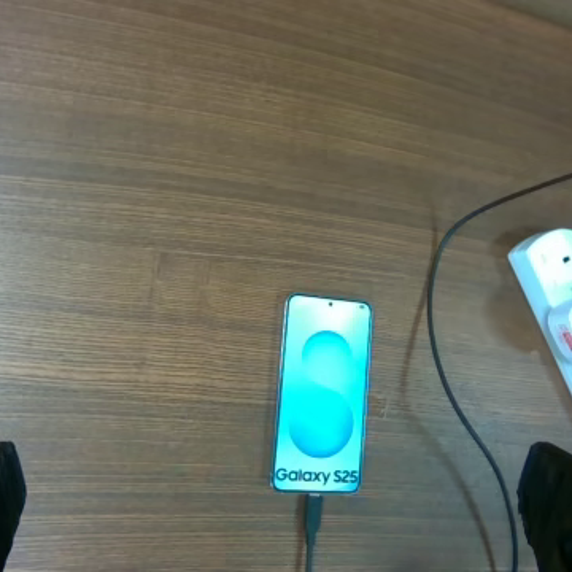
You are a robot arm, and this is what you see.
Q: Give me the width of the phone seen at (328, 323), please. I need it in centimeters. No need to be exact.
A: About 7 centimeters.
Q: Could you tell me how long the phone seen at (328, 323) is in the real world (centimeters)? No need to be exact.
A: I'd put the phone seen at (328, 323) at 14 centimeters.
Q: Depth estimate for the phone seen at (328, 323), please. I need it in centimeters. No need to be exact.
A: 40 centimeters from the camera.
